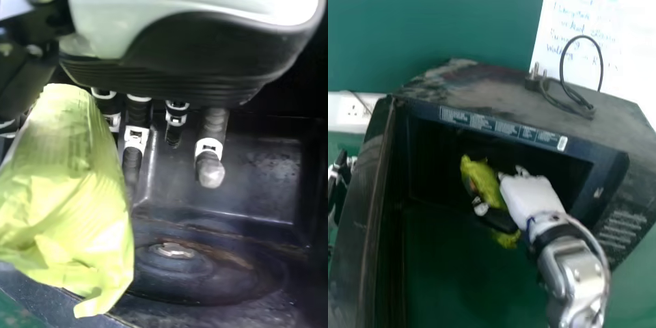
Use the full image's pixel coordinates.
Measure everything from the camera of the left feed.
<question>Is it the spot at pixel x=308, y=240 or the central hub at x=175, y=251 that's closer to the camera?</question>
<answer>the central hub at x=175, y=251</answer>
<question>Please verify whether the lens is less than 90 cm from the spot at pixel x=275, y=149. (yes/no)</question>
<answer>yes</answer>
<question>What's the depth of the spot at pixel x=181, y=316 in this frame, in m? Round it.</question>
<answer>about 0.14 m</answer>
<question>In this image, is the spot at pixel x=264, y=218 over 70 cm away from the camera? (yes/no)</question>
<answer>no</answer>
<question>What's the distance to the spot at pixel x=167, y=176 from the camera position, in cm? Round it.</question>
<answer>about 45 cm</answer>
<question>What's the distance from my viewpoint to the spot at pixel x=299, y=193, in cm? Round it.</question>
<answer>about 34 cm</answer>
